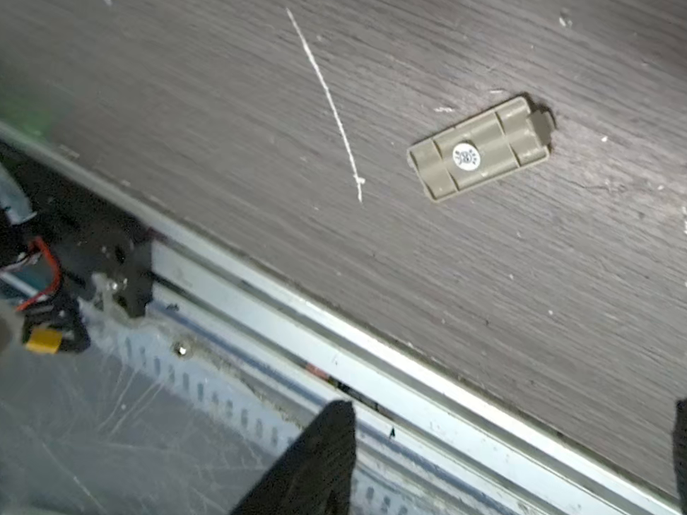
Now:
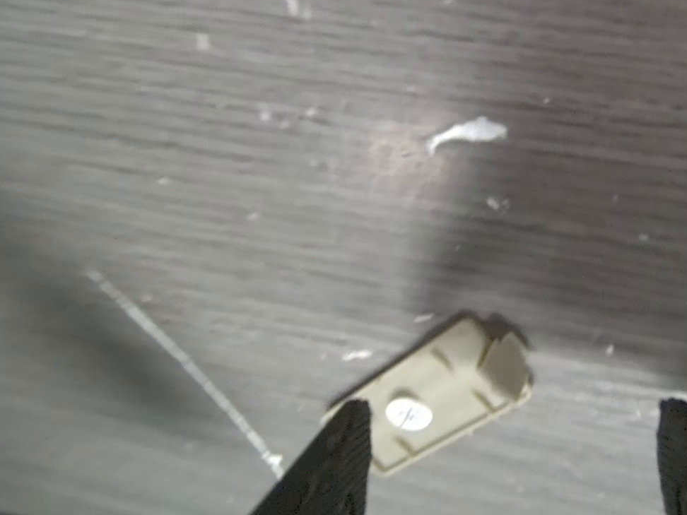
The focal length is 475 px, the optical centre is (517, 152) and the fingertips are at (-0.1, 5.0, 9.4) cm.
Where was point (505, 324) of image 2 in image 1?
[546, 107]
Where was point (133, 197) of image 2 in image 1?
out of view
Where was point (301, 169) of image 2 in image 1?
out of view
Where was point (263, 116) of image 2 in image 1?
out of view
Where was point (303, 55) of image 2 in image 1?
out of view
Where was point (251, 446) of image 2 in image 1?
[349, 166]
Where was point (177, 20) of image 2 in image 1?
out of view
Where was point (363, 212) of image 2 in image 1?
[481, 9]
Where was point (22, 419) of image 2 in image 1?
[191, 113]
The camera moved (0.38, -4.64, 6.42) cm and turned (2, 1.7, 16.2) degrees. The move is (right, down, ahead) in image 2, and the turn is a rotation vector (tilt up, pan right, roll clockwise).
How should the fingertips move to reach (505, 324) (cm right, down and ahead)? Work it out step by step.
In image 1: (546, 107)
Lens distortion: small
Without the rotation = (546, 107) rotated by (-2, -1.7, -16.2) degrees = (521, 119)
Parallax in y = 119 - 324 = -205 px
Pixels from centre = 119 - 152 = -33 px
Depth = (focal length * move down - pixels from centre * move ahead) / parallax = (475 * (-4.64) - (-33) * 6.42) / (-205) = (-2204 - (-211.86)) / (-205) = -1992.14 / (-205) = 9.7 cm
Right of the camera ~ -0.2 cm
Down from the camera ~ 3.3 cm
Offset = (right, down, depth) - fingertips = (-0.2, 3.3, 9.7) - (-0.1, 5.0, 9.4) = (-0.1, -1.7, 0.3) cm
Is that point where the fingertips would close? maybe
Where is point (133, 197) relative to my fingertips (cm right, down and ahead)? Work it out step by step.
In image 1: out of view, so can't triangulate
Depth by eye ~ 10.9 cm
Right of the camera = (x - centre x) * depth / focal length = (133 - 517) * 10.9 / 475 = -8.8 cm
Down from the camera = (y - centre y) * depth / focal length = (197 - 152) * 10.9 / 475 = 1.0 cm
Offset = (right, down, depth) - fingertips = (-8.8, 1.0, 10.9) - (-0.1, 5.0, 9.4) = (-8.7, -4.0, 1.5) cm
Is that point where the fingertips would close? no
